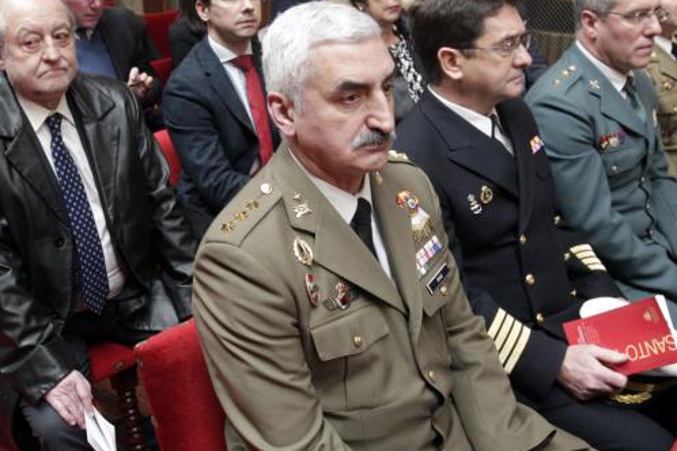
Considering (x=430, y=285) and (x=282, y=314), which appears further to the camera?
(x=430, y=285)

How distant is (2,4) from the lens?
77.1 inches

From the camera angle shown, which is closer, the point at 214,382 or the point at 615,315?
the point at 214,382

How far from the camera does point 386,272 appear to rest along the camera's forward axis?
61.9 inches

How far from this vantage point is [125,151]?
211 centimetres

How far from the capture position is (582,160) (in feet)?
7.63

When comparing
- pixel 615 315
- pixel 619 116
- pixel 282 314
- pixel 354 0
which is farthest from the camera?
pixel 354 0

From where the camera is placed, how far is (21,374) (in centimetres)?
187

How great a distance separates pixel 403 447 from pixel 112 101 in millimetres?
1267

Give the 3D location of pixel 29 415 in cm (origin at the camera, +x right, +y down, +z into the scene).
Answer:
(-79, 49, 190)

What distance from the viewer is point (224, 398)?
1.40 meters

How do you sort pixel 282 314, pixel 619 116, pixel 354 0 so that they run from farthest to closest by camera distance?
1. pixel 354 0
2. pixel 619 116
3. pixel 282 314

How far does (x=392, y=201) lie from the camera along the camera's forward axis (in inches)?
63.9

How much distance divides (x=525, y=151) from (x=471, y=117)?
0.18 meters

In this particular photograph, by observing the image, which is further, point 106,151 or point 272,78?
point 106,151

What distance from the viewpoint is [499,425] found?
5.45ft

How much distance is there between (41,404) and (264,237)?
903 mm

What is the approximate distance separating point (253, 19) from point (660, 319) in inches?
67.8

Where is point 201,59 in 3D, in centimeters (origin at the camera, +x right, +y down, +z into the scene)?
(-50, -62, 273)

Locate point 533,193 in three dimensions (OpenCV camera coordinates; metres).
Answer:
(0.52, -0.09, 2.08)

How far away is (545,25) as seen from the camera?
469 centimetres

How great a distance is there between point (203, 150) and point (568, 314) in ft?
4.32

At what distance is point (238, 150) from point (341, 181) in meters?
1.27
